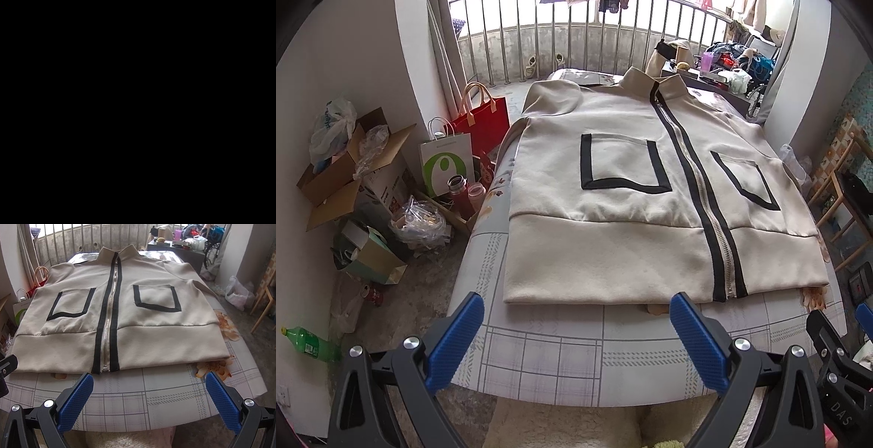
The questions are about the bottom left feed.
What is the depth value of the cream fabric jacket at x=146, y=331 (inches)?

10.6 inches.

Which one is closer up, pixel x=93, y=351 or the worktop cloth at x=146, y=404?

The worktop cloth at x=146, y=404.

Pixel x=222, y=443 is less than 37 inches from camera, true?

Yes.

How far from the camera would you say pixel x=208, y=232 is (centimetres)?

120.9 centimetres.

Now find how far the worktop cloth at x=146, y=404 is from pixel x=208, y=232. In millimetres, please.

1927 millimetres.

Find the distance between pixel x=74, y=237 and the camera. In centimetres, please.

157.4 centimetres.

